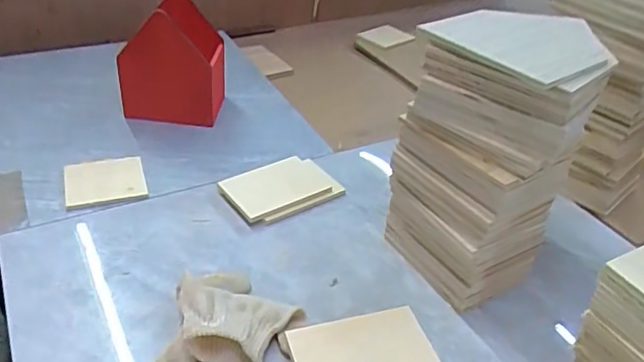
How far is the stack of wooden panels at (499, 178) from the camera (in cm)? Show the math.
Endpoints: (581, 19), (458, 311)
Real size: about 28.9 cm
Size in pixels = sqrt((581 - 458)^2 + (311 - 19)^2) = 317 px
Focal length: about 560 px
Distance from the camera = focal length * real size / size in pixels = 560 * 28.9 / 317 = 51.1 cm
